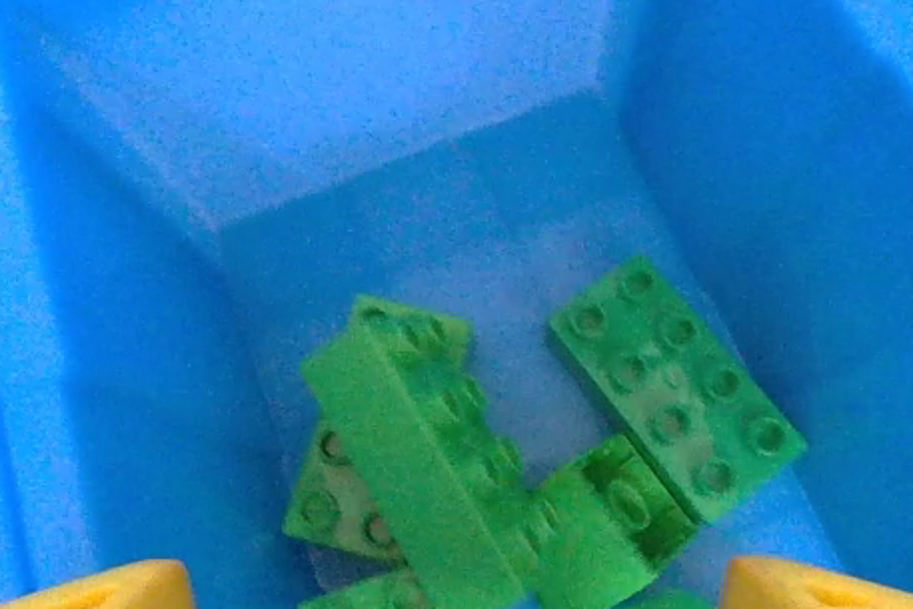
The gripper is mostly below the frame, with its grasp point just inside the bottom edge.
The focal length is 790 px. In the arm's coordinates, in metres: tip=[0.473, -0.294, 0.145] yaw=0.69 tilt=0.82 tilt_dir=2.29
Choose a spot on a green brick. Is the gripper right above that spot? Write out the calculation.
Green brick: at (622, 528)
Going straight down, the gripper lands at: (463, 603)
Gap right in the image ~ 0.037 m
Gap up in the image ~ 0.016 m
Image right, in the arm's axes = (cos(yaw), sin(yaw)) = (cos(0.69), sin(0.69)) = (0.771, 0.637)
Image up, in the arm's axes = (-sin(yaw), cos(yaw)) = (-0.637, 0.771)
Move = gap right * image right + gap up * image up = 0.037 * (0.771, 0.637) + 0.016 * (-0.637, 0.771) = (0.018, 0.036) m
Target = tip + move = (0.473, -0.294) + (0.018, 0.036) = (0.491, -0.258) m
Distance to move = sqrt(0.018**2 + 0.036**2) = 0.040 m
Lined up (within 0.02 m)? 0.040 >= 0.02, so no
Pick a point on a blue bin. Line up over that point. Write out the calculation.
Blue bin: at (284, 72)
Going straight down, the gripper lands at: (463, 603)
Gap right in the image ~ -0.040 m
Gap up in the image ~ 0.118 m
Image right, in the arm's axes = (cos(yaw), sin(yaw)) = (cos(0.69), sin(0.69)) = (0.771, 0.637)
Image up, in the arm's axes = (-sin(yaw), cos(yaw)) = (-0.637, 0.771)
Move = gap right * image right + gap up * image up = -0.040 * (0.771, 0.637) + 0.118 * (-0.637, 0.771) = (-0.106, 0.065) m
Target = tip + move = (0.473, -0.294) + (-0.106, 0.065) = (0.367, -0.229) m
Distance to move = sqrt((-0.106)**2 + 0.065**2) = 0.124 m
Lined up before the move (within 0.02 m)? 0.124 >= 0.02, so no
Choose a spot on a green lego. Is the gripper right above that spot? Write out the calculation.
Green lego: at (688, 404)
Going straight down, the gripper lands at: (463, 603)
Gap right in the image ~ 0.055 m
Gap up in the image ~ 0.045 m
Image right, in the arm's axes = (cos(yaw), sin(yaw)) = (cos(0.69), sin(0.69)) = (0.771, 0.637)
Image up, in the arm's axes = (-sin(yaw), cos(yaw)) = (-0.637, 0.771)
Move = gap right * image right + gap up * image up = 0.055 * (0.771, 0.637) + 0.045 * (-0.637, 0.771) = (0.014, 0.070) m
Target = tip + move = (0.473, -0.294) + (0.014, 0.070) = (0.487, -0.224) m
Distance to move = sqrt(0.014**2 + 0.070**2) = 0.071 m
Lined up (within 0.02 m)? 0.071 >= 0.02, so no
